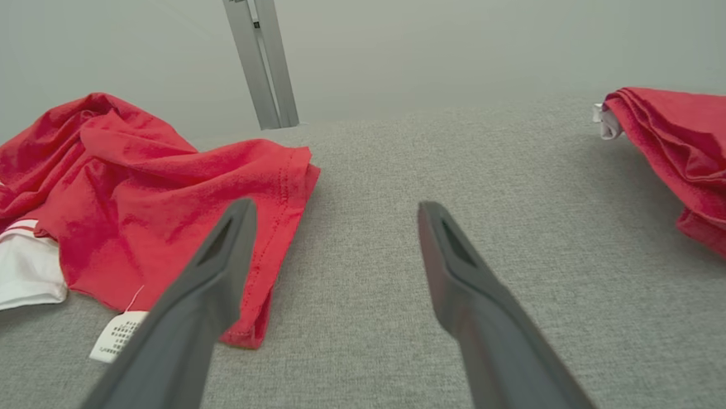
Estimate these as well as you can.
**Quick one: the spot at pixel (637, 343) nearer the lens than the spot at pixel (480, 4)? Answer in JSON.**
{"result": true}

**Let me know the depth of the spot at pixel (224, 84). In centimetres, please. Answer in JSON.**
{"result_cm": 69.3}

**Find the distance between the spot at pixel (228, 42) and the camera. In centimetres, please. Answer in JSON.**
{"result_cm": 65.2}

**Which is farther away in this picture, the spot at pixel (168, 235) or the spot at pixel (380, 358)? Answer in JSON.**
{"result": "spot at pixel (168, 235)"}

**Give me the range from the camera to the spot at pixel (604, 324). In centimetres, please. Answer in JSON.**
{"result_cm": 20.6}

